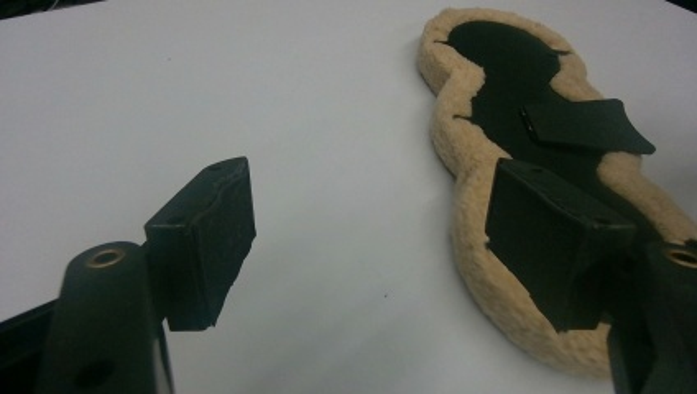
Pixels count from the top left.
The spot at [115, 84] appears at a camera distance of 10.1 inches.
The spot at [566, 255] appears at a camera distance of 3.1 inches.
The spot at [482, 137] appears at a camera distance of 9.1 inches.
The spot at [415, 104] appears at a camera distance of 10.9 inches.
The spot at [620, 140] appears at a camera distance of 9.8 inches.
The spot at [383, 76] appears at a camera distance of 11.6 inches.
